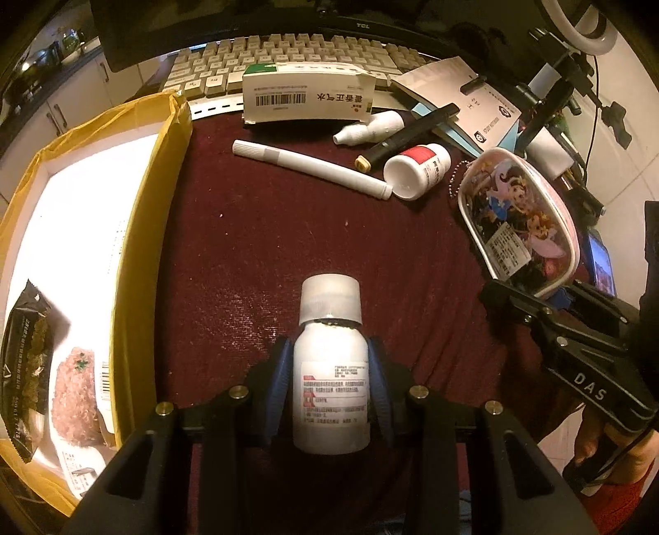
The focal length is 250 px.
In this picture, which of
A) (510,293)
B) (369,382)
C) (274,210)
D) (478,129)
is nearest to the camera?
(369,382)

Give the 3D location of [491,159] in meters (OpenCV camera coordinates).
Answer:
(0.106, -0.077, 0.127)

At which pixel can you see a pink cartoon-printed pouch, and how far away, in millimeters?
(521, 222), 122 millimeters

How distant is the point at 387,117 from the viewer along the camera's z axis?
0.597 feet

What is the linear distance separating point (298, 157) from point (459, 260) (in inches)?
5.34

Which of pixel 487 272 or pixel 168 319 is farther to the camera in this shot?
pixel 487 272

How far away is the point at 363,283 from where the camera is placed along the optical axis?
5.79 inches

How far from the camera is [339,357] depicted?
99 mm

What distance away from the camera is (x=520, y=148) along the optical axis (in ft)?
0.727

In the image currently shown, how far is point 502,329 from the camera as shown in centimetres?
14.9

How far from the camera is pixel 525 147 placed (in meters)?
0.219

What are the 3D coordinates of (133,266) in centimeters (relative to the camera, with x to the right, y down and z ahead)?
(-9.6, -0.6, 9.6)

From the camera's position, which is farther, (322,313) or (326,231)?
(326,231)

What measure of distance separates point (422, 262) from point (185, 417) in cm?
15.4

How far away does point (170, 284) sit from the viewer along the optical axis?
0.423 feet

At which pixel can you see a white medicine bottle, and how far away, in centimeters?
(331,370), 9.7 centimeters

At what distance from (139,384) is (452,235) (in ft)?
0.704

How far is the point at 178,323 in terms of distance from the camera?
12.2 cm

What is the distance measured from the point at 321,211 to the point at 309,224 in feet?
0.043

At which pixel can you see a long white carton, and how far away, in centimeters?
(309, 96), 15.3 centimeters

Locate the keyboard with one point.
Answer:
(297, 54)

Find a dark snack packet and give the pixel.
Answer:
(24, 370)

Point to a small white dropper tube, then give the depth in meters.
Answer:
[368,127], 0.181 meters
